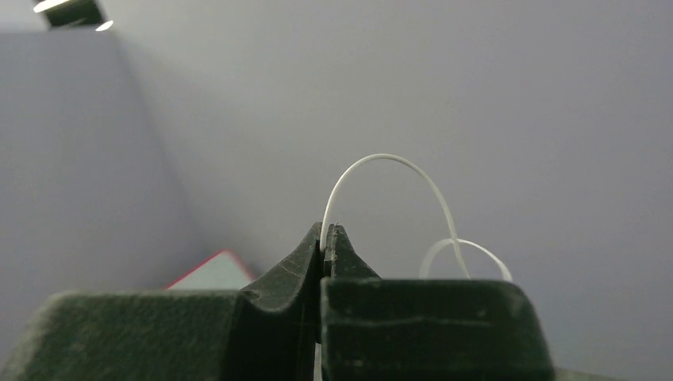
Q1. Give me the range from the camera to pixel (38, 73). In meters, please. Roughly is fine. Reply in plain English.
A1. Looks like 0.71 m.

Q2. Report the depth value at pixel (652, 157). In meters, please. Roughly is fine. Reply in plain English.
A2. Maybe 0.51 m.

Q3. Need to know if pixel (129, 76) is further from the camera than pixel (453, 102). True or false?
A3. true

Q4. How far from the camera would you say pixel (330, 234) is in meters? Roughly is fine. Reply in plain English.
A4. Its depth is about 0.13 m.

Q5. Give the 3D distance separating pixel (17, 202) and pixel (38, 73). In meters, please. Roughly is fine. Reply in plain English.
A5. About 0.27 m apart.

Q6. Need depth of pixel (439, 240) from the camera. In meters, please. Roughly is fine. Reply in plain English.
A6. Estimated at 0.73 m.

